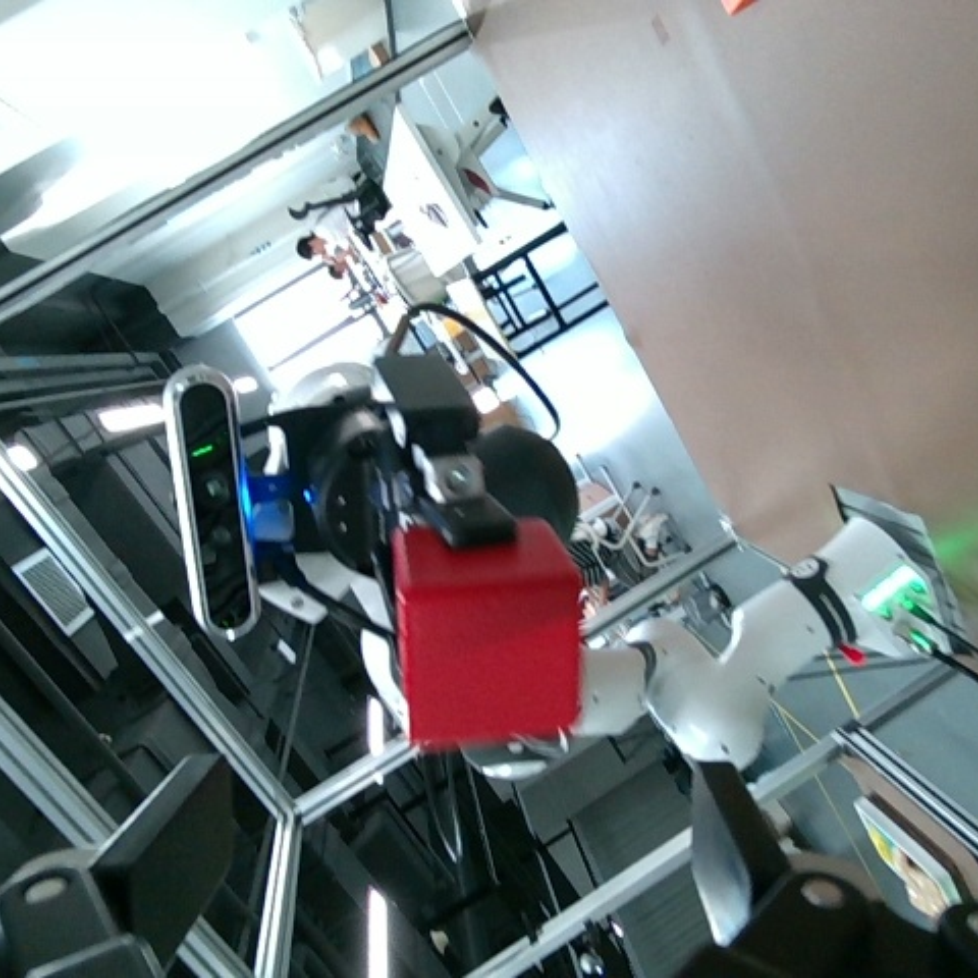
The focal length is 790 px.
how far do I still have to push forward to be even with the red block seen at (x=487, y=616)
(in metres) Close to 0.05 m.
